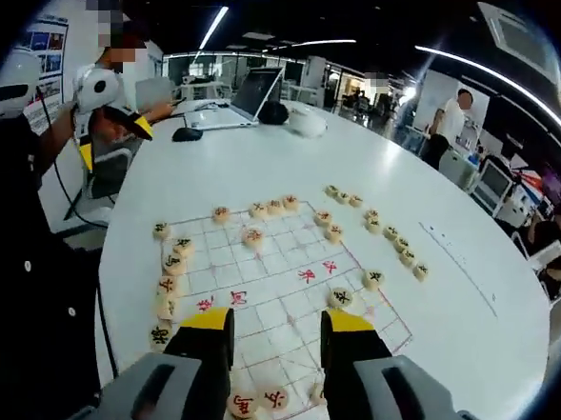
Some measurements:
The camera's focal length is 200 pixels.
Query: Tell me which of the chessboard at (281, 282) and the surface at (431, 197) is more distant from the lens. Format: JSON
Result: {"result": "surface at (431, 197)"}
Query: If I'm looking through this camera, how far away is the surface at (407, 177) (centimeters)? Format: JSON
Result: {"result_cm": 56.6}
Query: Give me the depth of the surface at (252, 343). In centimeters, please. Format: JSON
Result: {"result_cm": 16.3}
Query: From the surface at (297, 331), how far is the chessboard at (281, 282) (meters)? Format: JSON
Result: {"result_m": 0.063}
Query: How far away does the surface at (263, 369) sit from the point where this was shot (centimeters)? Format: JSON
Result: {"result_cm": 14.3}
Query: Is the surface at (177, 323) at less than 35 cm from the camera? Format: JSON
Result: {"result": true}
